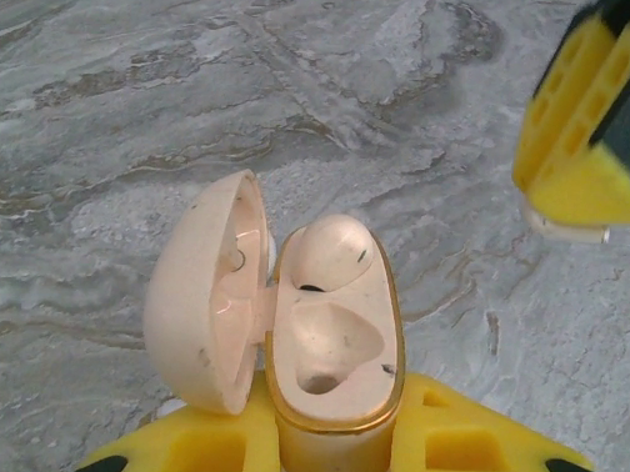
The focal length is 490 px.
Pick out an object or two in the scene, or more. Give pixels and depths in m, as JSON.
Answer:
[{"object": "charging case", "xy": [334, 299], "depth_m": 0.083}, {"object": "lid", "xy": [203, 299], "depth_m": 0.068}, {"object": "empty socket", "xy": [319, 363], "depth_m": 0.079}]

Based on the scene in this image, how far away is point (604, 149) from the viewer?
0.123 metres

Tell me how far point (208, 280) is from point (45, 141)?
10.64 inches

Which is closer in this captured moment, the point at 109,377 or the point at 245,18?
the point at 109,377

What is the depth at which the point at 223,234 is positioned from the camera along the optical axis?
2.98 inches

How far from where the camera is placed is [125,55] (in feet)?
1.162

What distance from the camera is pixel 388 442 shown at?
0.074m

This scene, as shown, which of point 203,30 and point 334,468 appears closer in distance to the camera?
point 334,468

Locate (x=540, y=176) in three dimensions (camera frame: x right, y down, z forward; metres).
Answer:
(0.065, -0.017, 0.141)

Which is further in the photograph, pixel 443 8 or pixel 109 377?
pixel 443 8

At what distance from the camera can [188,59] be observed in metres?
0.360

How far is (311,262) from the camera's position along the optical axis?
0.084 m

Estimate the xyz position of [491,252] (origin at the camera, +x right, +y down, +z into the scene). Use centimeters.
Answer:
(9.9, 0.9, 27.4)

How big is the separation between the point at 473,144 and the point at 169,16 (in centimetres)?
26.2

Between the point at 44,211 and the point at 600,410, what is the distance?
290mm

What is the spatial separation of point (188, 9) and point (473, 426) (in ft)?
1.372

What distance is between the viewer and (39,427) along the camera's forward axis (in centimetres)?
19.2

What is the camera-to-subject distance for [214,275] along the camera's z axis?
2.79 inches
